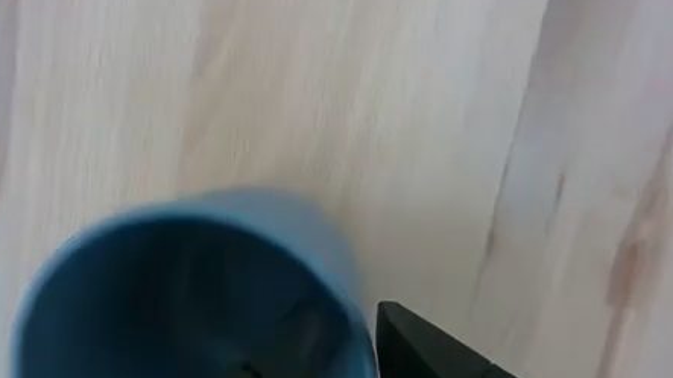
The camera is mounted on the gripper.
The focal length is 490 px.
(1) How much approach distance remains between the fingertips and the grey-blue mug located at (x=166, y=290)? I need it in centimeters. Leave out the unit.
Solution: 7.1
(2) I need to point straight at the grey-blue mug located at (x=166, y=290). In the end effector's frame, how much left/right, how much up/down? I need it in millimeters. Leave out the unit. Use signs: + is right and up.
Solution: -62, -28
